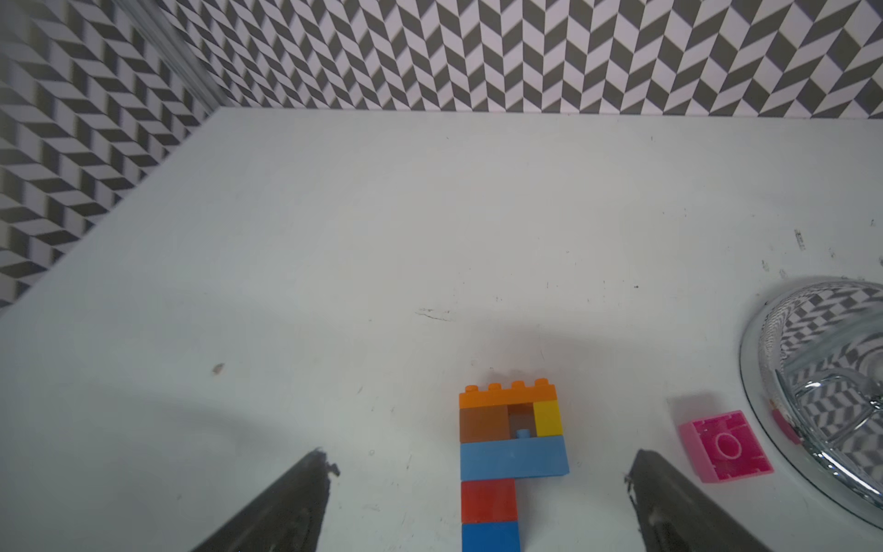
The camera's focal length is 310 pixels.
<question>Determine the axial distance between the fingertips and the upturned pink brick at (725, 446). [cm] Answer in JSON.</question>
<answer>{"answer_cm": 6.2}</answer>
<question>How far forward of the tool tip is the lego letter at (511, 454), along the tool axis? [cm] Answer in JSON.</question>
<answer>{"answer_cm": 5.8}</answer>
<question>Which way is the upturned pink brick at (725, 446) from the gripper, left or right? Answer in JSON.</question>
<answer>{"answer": "right"}</answer>
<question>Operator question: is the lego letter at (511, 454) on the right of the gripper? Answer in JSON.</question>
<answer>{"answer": true}</answer>
